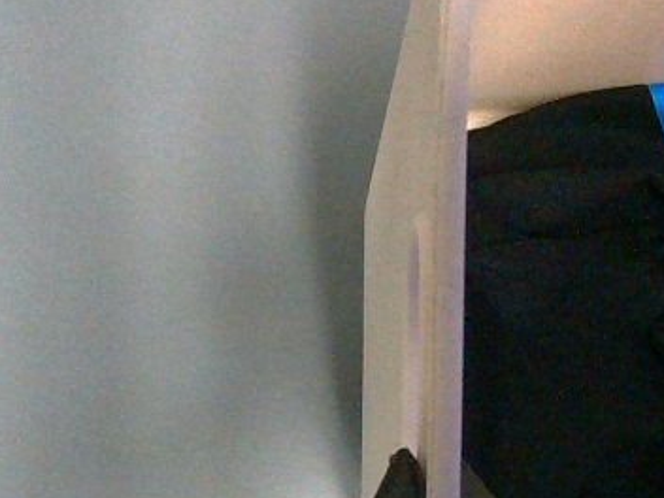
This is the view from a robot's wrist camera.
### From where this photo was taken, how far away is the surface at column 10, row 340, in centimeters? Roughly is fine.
approx. 37cm

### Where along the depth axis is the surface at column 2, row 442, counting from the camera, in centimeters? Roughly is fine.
approx. 36cm

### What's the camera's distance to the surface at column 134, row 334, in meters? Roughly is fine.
approx. 0.37m

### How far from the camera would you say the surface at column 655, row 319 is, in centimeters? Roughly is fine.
approx. 28cm

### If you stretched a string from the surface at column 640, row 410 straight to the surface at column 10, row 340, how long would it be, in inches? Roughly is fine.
approx. 11in

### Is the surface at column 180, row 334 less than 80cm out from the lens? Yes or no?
yes

